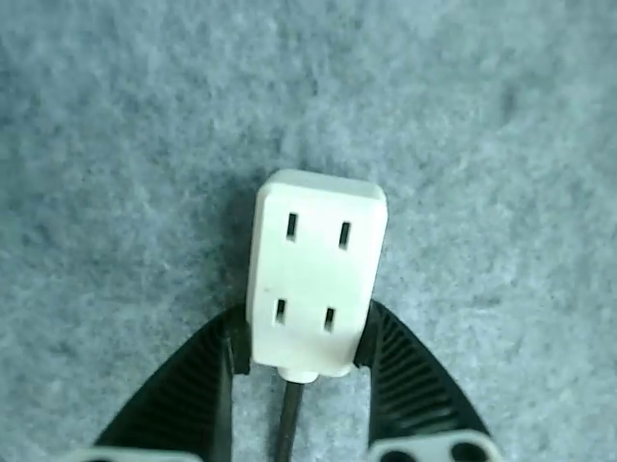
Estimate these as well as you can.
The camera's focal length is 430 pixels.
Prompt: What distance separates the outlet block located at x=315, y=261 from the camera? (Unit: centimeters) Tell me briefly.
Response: Estimated at 9.9 centimeters.

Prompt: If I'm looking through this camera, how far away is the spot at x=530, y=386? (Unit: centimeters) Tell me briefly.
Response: It's about 14.6 centimeters away.

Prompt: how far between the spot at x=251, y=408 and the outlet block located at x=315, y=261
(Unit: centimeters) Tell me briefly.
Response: Somewhere around 6.2 centimeters.

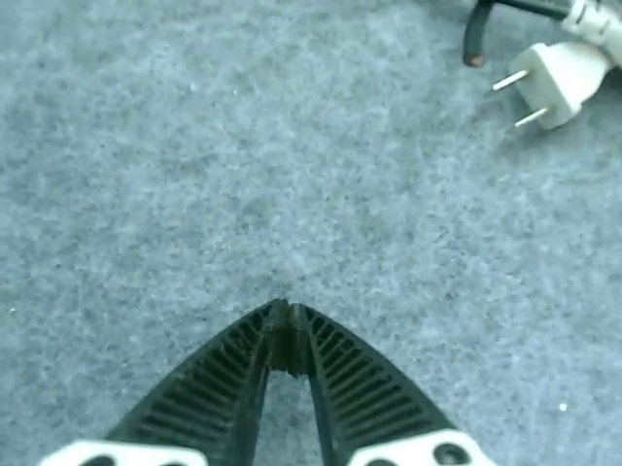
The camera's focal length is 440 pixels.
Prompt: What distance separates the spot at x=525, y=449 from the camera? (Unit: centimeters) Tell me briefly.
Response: Estimated at 12.7 centimeters.

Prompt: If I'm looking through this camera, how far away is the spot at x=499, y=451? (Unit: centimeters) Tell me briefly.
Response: It's about 12.7 centimeters away.

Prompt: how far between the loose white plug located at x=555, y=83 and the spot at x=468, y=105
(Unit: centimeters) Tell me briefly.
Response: Somewhere around 2.4 centimeters.

